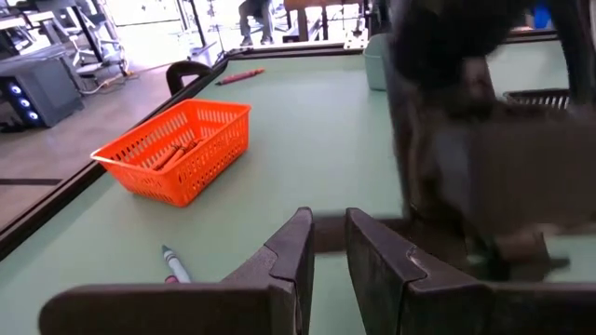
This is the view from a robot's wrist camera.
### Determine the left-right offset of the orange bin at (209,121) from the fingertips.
14 centimetres left or so.

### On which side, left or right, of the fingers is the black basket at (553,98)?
Right for the black basket at (553,98).

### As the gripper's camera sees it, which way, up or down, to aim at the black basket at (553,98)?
Head up to aim at the black basket at (553,98).

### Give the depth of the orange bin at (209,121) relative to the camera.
Depth: 44 centimetres.

